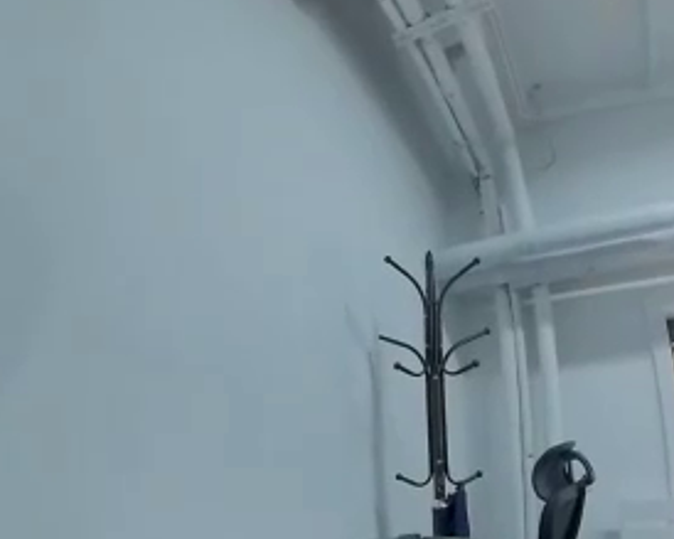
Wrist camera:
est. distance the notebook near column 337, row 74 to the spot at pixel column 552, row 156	No notebook visible
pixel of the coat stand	column 434, row 390
